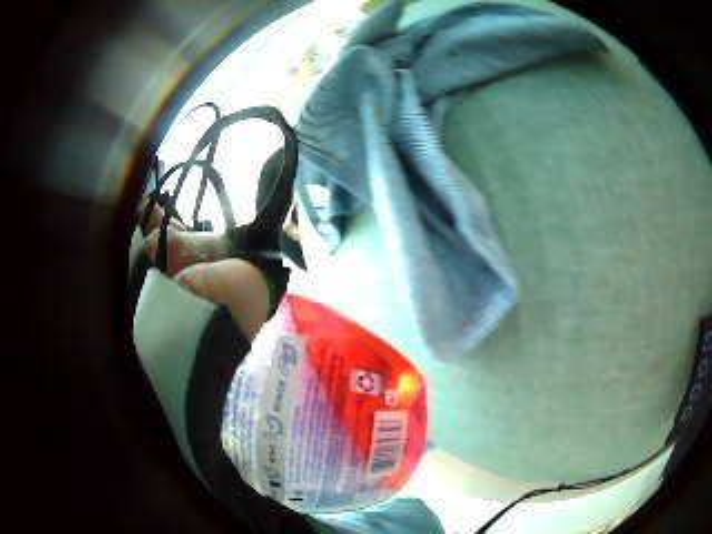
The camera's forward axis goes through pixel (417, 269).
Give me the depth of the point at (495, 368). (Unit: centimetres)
12.2 centimetres from the camera.
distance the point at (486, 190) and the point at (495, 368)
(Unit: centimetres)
I'd say 13.0 centimetres.
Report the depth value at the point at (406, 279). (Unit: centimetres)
Its depth is about 10.1 centimetres.
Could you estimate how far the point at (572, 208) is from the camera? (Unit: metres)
Depth: 0.070 metres.
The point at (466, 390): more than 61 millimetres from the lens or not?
Yes.
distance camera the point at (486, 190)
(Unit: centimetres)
It's roughly 10.2 centimetres from the lens.
